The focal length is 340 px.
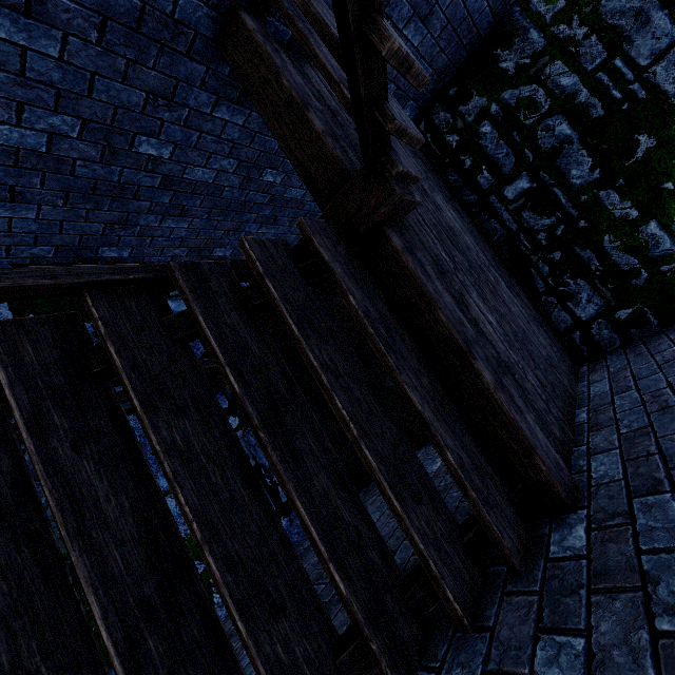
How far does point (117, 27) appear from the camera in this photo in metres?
2.26

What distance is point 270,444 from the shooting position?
1.53m

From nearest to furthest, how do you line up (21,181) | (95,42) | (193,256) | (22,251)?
(95,42) < (21,181) < (22,251) < (193,256)

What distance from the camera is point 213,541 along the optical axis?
1359 mm

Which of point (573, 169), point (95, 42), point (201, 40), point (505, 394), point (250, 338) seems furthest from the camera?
point (573, 169)

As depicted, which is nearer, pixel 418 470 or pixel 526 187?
pixel 418 470

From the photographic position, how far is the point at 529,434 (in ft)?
6.26

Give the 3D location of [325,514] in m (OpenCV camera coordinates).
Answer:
(-0.05, 0.80, 1.53)

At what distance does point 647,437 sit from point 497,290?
68.6 inches

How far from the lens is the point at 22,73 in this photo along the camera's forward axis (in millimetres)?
2205

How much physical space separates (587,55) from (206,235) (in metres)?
4.91

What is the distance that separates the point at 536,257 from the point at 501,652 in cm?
419

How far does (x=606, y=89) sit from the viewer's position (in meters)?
3.62

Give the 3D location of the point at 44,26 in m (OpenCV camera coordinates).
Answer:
(-1.80, -1.91, 2.07)

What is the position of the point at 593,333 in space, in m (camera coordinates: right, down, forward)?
(3.11, -0.04, 4.11)

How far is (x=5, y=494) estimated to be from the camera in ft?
4.28

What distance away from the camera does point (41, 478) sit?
127 cm

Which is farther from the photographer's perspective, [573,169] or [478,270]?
[573,169]

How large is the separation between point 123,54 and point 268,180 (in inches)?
80.4

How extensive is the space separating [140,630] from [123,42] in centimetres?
339

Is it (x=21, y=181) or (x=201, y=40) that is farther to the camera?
(x=21, y=181)

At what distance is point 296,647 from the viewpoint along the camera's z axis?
136 cm

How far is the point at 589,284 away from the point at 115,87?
5.07 m
